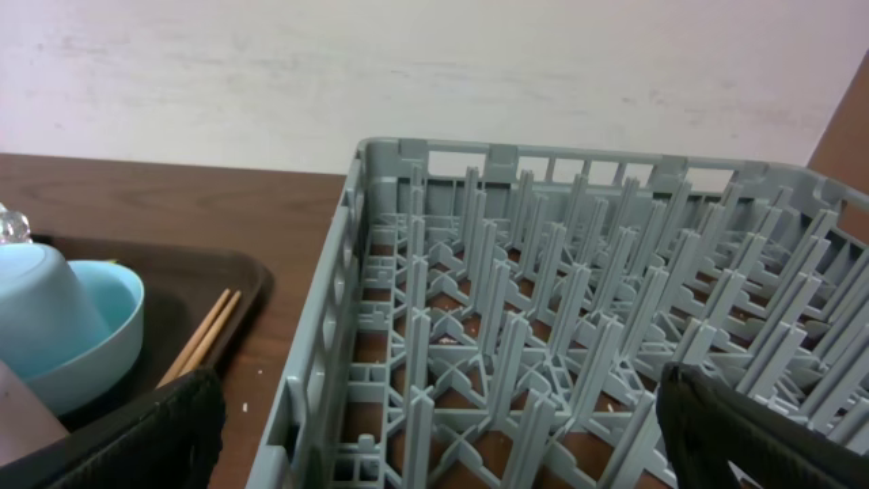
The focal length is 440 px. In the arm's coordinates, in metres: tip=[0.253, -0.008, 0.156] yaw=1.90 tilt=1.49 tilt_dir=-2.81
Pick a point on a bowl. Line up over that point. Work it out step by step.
Bowl: at (83, 378)
Going straight down, the gripper lands: below the picture
Gap right in the picture ~ -0.201 m
Gap up in the picture ~ 0.119 m
Picture right, in the arm's axes = (cos(yaw), sin(yaw)) = (cos(1.90), sin(1.90)) = (-0.323, 0.946)
Picture up, in the arm's axes = (-sin(yaw), cos(yaw)) = (-0.946, -0.323)
Move = gap right * picture right + gap up * picture up = -0.201 * (-0.323, 0.946) + 0.119 * (-0.946, -0.323) = (-0.048, -0.229) m
New position = tip + move = (0.253, -0.008) + (-0.048, -0.229) = (0.205, -0.237) m
Length of the move = sqrt((-0.048)**2 + (-0.229)**2) = 0.234 m
Lined up before the move (within 0.02 m)? 0.234 >= 0.02, so no
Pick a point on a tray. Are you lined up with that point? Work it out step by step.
Tray: at (185, 273)
Going straight down, the gripper lands: below the picture
Gap right in the picture ~ -0.213 m
Gap up in the picture ~ 0.260 m
Picture right, in the arm's axes = (cos(yaw), sin(yaw)) = (cos(1.90), sin(1.90)) = (-0.323, 0.946)
Picture up, in the arm's axes = (-sin(yaw), cos(yaw)) = (-0.946, -0.323)
Move = gap right * picture right + gap up * picture up = -0.213 * (-0.323, 0.946) + 0.260 * (-0.946, -0.323) = (-0.177, -0.285) m
New position = tip + move = (0.253, -0.008) + (-0.177, -0.285) = (0.076, -0.293) m
Length of the move = sqrt((-0.177)**2 + (-0.285)**2) = 0.335 m
Lined up (within 0.02 m)? 0.335 >= 0.02, so no
